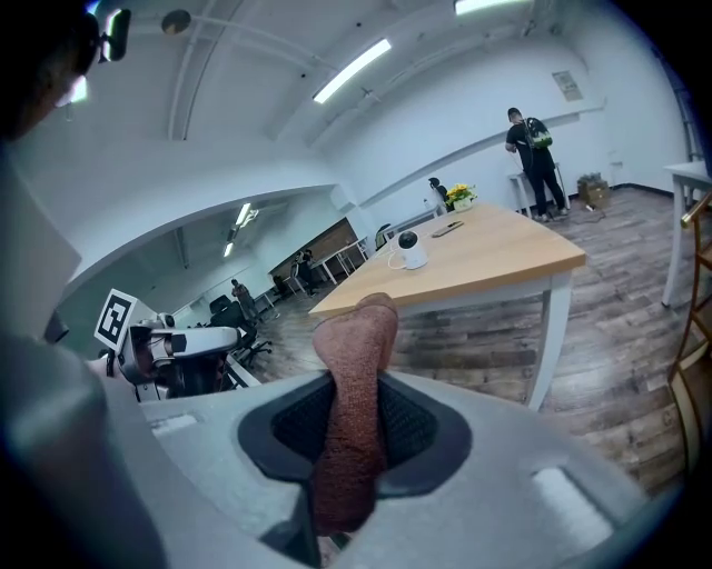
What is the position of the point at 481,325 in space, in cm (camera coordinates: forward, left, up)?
(102.4, -87.0, -28.3)

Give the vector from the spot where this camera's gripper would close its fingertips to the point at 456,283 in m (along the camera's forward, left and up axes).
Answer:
(0.206, -0.205, 0.056)

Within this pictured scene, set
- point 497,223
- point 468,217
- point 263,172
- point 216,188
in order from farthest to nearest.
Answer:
1. point 263,172
2. point 216,188
3. point 468,217
4. point 497,223

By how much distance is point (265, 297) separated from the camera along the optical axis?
19.096ft

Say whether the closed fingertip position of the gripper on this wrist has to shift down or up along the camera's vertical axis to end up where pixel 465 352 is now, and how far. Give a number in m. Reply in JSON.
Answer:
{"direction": "down", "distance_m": 0.372}

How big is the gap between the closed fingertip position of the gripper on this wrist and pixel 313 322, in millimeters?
2787

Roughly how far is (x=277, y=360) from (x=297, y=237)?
3.923 meters

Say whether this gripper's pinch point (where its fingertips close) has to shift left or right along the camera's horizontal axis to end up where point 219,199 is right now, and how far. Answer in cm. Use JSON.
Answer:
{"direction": "left", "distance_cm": 175.8}

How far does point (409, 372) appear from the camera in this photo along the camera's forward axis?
3.311 feet

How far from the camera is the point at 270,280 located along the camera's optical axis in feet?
20.299

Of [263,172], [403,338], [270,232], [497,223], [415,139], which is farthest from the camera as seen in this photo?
[270,232]

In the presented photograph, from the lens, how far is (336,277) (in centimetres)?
491.4

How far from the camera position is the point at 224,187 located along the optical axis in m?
1.683

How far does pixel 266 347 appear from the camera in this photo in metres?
2.719

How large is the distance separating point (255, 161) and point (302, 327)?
284.1cm

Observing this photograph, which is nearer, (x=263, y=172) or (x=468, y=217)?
(x=468, y=217)

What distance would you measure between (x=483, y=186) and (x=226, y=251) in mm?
7308

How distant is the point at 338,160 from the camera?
127.24 inches

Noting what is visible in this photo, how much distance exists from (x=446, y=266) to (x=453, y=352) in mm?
843

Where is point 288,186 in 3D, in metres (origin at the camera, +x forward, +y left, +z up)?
(2.441, 1.161, 1.652)

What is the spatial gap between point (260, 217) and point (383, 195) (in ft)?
13.348

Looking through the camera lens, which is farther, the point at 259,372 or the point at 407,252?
the point at 259,372

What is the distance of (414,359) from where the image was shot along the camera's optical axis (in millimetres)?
1093

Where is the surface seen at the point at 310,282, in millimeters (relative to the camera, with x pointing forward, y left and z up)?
(4544, 1316, 68)

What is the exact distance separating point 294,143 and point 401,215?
8.725 ft

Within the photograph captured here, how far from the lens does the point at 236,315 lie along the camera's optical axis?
2.211 metres

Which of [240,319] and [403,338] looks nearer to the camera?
[403,338]
